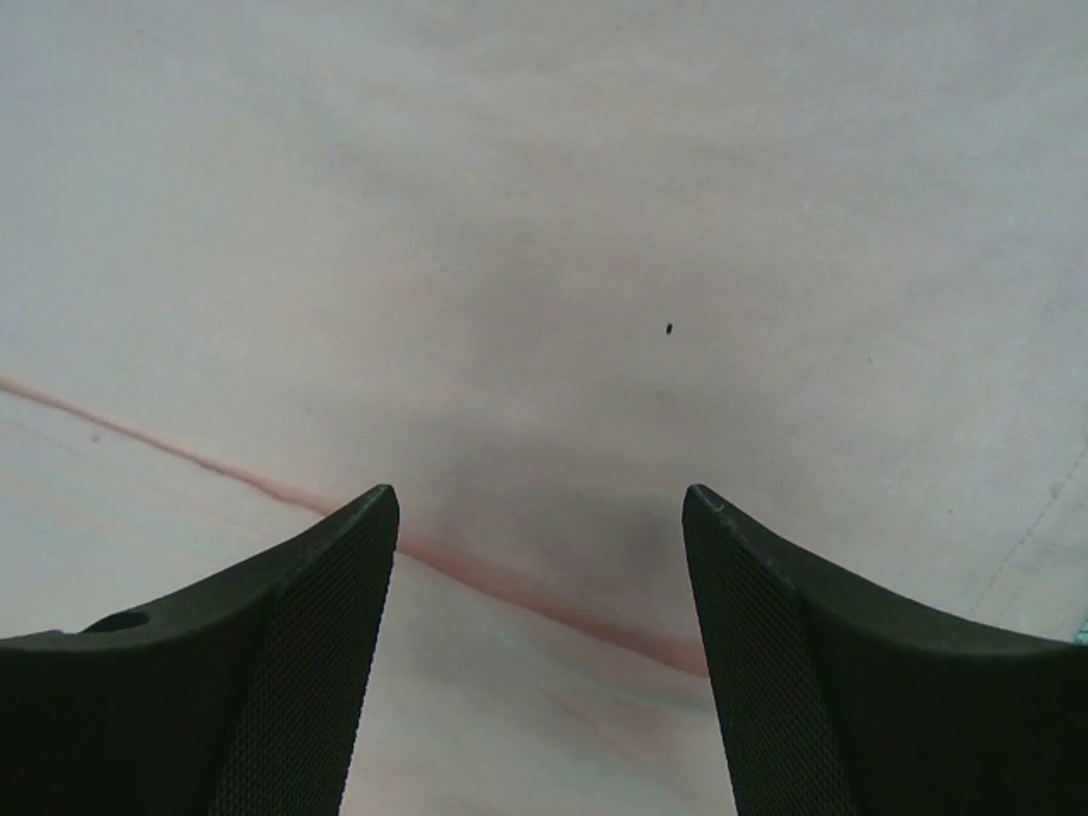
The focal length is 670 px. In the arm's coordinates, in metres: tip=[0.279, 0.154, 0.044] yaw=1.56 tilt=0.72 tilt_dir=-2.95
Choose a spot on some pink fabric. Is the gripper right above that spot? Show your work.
Pink fabric: at (544, 255)
Going straight down, the gripper lands at: (559, 467)
Offset right in the picture ≈ -0.005 m
Offset up in the picture ≈ 0.056 m
Picture right, in the arm's axes = (cos(yaw), sin(yaw)) = (cos(1.56), sin(1.56)) = (0.011, 1.000)
Picture up, in the arm's axes = (-sin(yaw), cos(yaw)) = (-1.000, 0.011)
Move = offset right · picture right + offset up · picture up = -0.005 · (0.011, 1.000) + 0.056 · (-1.000, 0.011) = (-0.056, -0.004) m
Target = tip + move = (0.279, 0.154) + (-0.056, -0.004) = (0.223, 0.150) m
Distance to move = √((-0.056)² + (-0.004)²) = 0.056 m
Lined up (within 0.02 m)? 0.056 ≥ 0.02, so no
